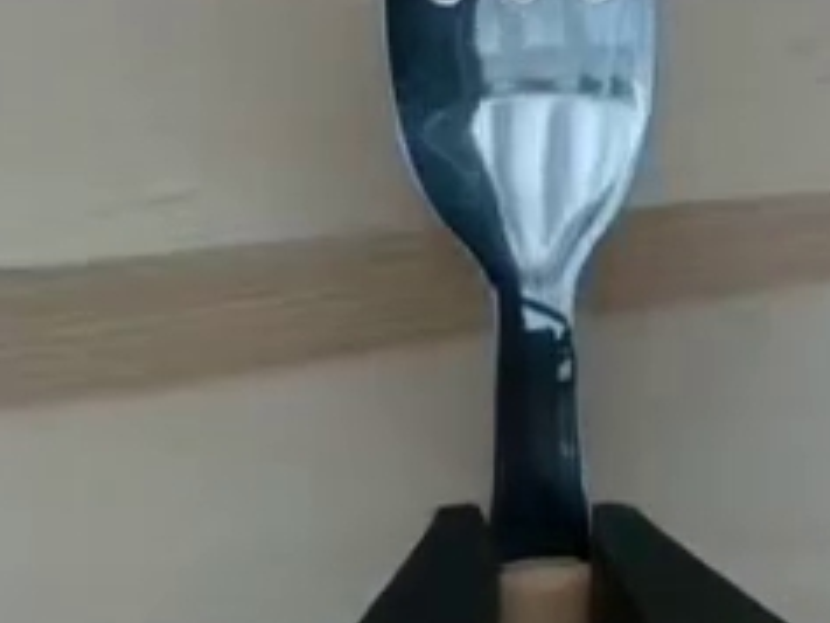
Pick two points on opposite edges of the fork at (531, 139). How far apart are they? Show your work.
Physical size ≈ 2.0 cm
Opposite edges: (402, 135), (644, 143)
Apparent size = √((644 - 402)² + (143 - 135)²) = 242 px
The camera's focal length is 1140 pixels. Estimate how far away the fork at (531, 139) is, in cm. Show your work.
Depth = focal length × physical size / apparent size = 1140 × 2.0 / 242 = 9.4 cm
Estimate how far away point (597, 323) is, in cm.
10.4
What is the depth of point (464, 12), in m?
0.092
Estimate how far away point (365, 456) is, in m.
0.110
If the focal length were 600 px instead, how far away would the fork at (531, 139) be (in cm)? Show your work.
Depth = focal length × physical size / apparent size = 600 × 2.0 / 242 = 5.0 cm
